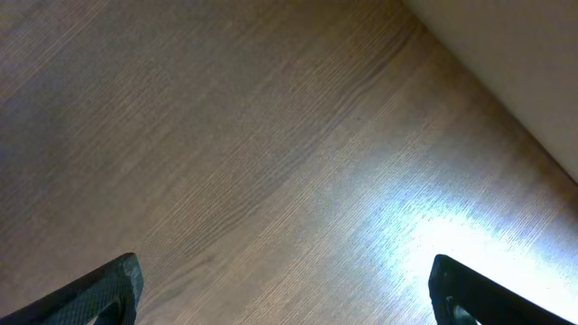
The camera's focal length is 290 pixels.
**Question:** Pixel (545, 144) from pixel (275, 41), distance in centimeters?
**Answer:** 36.4

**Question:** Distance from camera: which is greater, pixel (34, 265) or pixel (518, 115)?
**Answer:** pixel (518, 115)

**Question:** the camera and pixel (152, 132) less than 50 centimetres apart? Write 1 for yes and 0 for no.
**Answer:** 1

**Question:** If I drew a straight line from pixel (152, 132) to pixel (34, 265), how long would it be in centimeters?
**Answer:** 18.4

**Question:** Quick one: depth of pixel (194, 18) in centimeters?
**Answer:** 32.6

